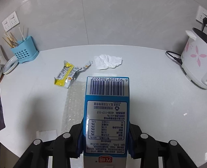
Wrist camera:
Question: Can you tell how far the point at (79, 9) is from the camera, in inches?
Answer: 13.2 inches

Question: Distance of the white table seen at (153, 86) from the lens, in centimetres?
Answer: 31.6 centimetres

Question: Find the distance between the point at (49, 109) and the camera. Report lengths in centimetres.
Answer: 28.8 centimetres

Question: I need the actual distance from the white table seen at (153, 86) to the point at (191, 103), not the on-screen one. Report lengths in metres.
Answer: 0.175 metres

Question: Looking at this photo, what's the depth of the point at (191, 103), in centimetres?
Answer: 26.3 centimetres

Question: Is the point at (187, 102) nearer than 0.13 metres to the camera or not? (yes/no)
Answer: no

